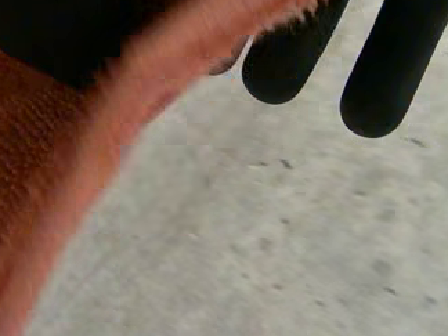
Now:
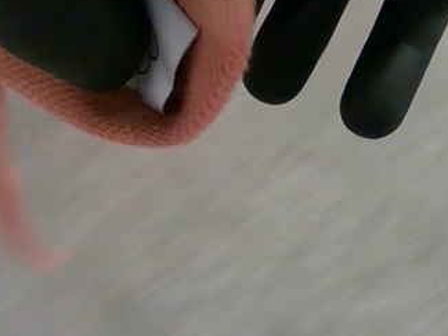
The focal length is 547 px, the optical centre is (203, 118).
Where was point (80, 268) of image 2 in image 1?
out of view
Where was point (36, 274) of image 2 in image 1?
out of view
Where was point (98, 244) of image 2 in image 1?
out of view
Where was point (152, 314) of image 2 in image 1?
out of view
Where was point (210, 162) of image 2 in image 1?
out of view
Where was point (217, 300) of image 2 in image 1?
out of view
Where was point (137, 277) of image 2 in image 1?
out of view
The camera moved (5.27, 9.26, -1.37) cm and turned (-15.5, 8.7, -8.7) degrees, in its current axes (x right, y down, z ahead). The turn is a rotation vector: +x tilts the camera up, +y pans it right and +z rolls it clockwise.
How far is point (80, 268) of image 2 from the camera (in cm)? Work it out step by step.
In image 1: out of view, so can't triangulate
Depth ≈ 50.5 cm
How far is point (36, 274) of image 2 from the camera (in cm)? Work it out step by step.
In image 1: out of view, so can't triangulate
Depth ≈ 50.7 cm
